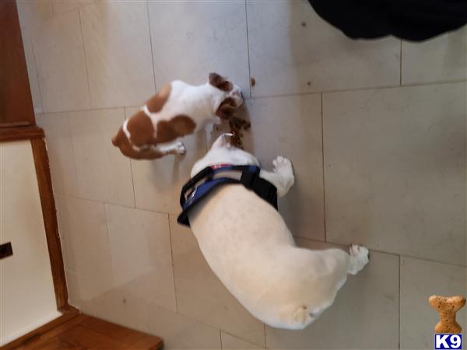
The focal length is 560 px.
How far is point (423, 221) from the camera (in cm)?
132.4
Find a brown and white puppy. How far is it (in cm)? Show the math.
Position in the image: (176, 117)
Edges: (117, 146), (235, 85)
Apparent size = sqrt((235 - 117)^2 + (146 - 85)^2) = 133 px
Physical size ≈ 33.8 cm
Distance = focal length * physical size / apparent size = 560 * 33.8 / 133 = 142.3 cm
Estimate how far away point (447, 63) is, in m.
1.238
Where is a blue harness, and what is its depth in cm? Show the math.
Position in the image: (223, 179)
Edges: (180, 194), (272, 183)
Apparent size = sqrt((272 - 180)^2 + (194 - 183)^2) = 93 px
Physical size ≈ 23.3 cm
Distance = focal length * physical size / apparent size = 560 * 23.3 / 93 = 140.3 cm
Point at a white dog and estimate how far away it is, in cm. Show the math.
Position in the image: (266, 247)
Edges: (198, 162), (319, 314)
Apparent size = sqrt((319 - 198)^2 + (314 - 162)^2) = 194 px
Physical size ≈ 44.2 cm
Distance = focal length * physical size / apparent size = 560 * 44.2 / 194 = 127.6 cm
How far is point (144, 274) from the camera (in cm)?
192.4
